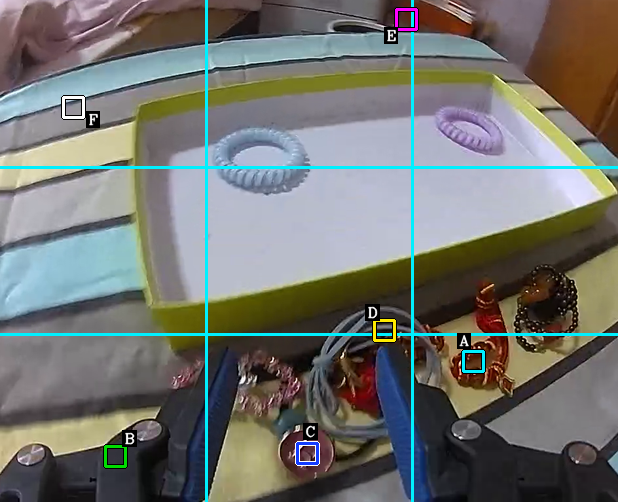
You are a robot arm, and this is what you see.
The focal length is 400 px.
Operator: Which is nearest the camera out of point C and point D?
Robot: point C
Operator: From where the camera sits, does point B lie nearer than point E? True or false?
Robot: True
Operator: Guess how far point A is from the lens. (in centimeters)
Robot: 16.7
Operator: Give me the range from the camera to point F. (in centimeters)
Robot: 27.3
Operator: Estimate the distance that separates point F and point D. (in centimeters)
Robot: 29.2
